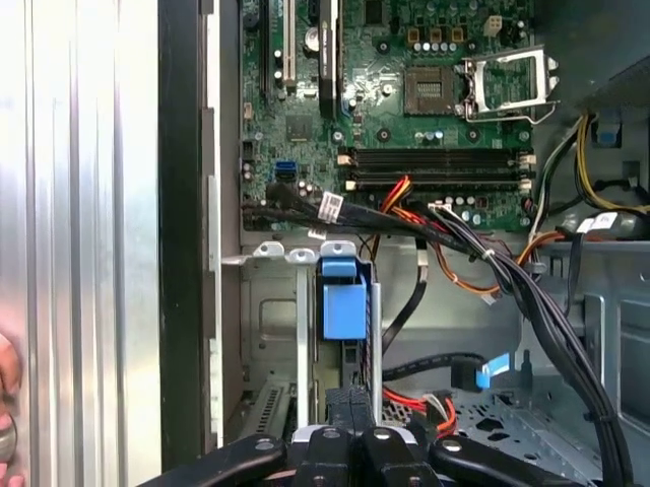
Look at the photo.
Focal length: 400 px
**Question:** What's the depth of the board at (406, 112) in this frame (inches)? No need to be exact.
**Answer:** Its depth is about 13 inches.

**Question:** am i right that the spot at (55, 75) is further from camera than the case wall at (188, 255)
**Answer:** yes

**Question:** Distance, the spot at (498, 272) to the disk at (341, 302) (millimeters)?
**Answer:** Around 132 millimeters.

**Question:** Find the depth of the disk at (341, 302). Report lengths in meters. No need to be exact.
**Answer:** Roughly 0.20 meters from the viewpoint.

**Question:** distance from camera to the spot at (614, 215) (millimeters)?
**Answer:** It's 251 millimeters away.

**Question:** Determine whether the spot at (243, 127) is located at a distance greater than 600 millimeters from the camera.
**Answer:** no

